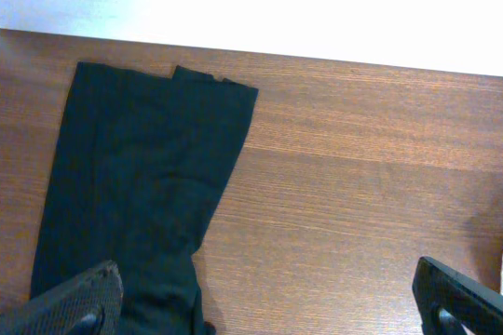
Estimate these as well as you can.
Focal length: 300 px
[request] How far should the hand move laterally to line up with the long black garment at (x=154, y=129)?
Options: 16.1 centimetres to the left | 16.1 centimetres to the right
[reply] 16.1 centimetres to the left
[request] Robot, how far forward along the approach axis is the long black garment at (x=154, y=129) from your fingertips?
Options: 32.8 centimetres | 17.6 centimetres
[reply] 32.8 centimetres
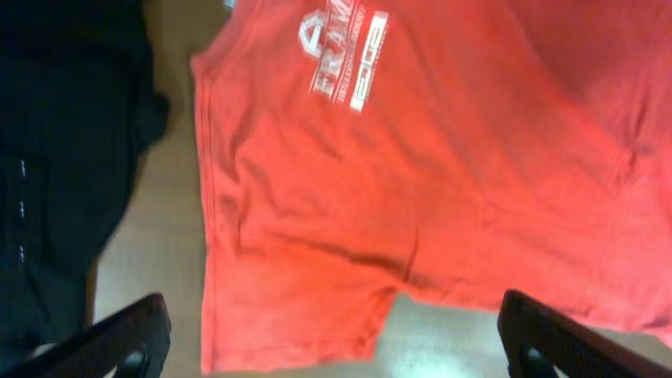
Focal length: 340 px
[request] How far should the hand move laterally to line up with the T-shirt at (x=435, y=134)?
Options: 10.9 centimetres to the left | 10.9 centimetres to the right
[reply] 10.9 centimetres to the right
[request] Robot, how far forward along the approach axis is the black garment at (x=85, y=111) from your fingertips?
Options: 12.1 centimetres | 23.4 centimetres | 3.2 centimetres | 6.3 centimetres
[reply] 23.4 centimetres
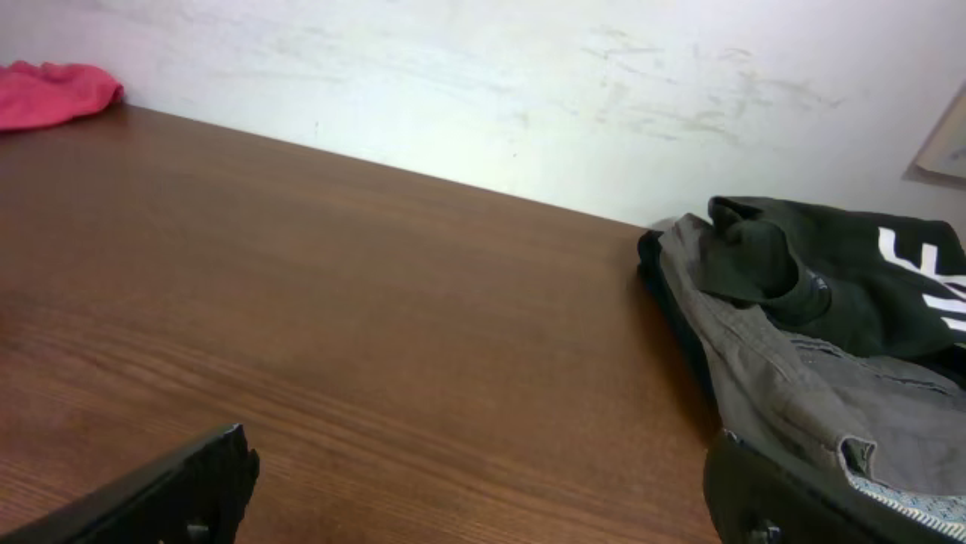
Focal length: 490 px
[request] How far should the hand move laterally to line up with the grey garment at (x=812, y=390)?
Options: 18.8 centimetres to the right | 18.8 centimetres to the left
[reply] 18.8 centimetres to the right
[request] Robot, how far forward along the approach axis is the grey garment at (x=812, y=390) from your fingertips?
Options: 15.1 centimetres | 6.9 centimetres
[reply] 15.1 centimetres
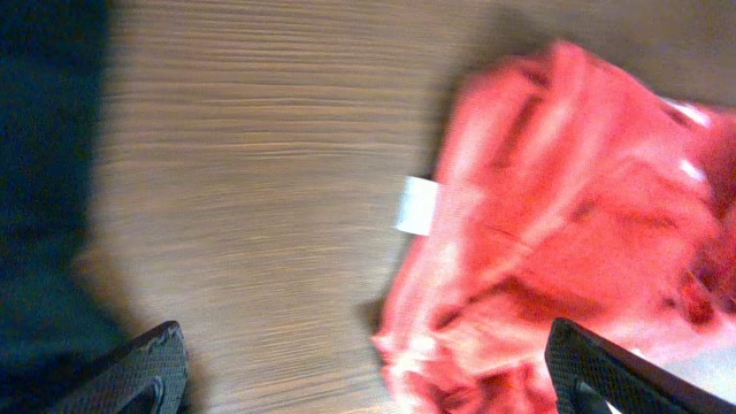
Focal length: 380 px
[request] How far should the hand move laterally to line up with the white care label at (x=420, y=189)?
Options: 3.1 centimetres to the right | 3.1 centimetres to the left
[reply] 3.1 centimetres to the right
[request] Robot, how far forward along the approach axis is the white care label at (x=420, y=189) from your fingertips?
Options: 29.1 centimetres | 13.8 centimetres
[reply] 13.8 centimetres
